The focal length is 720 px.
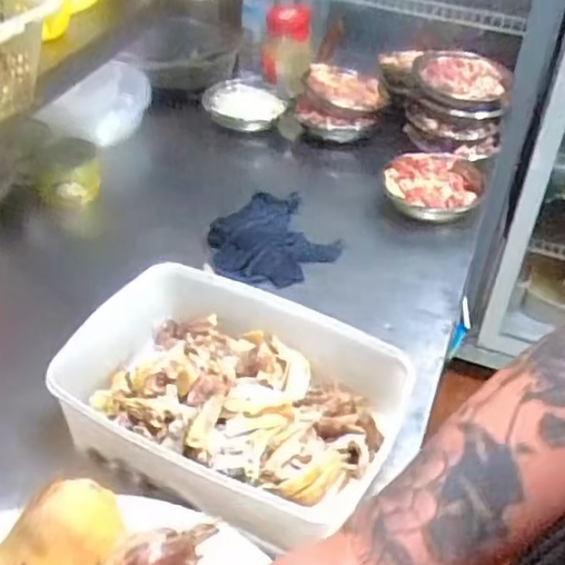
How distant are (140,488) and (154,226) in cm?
54.9

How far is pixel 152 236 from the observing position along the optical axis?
118.8 centimetres

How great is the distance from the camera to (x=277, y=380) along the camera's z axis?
816 mm

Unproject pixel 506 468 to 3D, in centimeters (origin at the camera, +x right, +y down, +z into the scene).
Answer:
(12.5, 10.4, 40.8)

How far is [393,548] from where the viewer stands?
406 mm

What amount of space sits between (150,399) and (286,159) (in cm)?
66.9

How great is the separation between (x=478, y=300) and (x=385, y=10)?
66.0 centimetres

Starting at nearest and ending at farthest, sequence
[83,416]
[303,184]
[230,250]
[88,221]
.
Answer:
[83,416], [230,250], [88,221], [303,184]

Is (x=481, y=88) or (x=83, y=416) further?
(x=481, y=88)

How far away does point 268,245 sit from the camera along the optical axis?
1.02 metres

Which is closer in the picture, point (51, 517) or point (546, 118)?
point (51, 517)

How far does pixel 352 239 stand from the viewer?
3.569ft

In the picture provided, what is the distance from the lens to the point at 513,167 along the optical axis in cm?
123.5

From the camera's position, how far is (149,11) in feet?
3.47

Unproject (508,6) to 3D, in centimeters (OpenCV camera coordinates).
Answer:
(52.3, -63.9, 162.8)

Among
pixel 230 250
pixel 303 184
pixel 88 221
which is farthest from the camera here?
pixel 303 184

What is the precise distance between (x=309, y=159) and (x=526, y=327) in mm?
859

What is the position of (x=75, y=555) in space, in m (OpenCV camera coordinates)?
(-0.137, 0.180, 0.483)

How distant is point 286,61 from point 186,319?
0.76m

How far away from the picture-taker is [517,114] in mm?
1156

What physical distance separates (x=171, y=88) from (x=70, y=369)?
68.9cm

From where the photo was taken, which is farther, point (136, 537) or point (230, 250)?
point (230, 250)

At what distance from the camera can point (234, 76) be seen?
1.39 meters
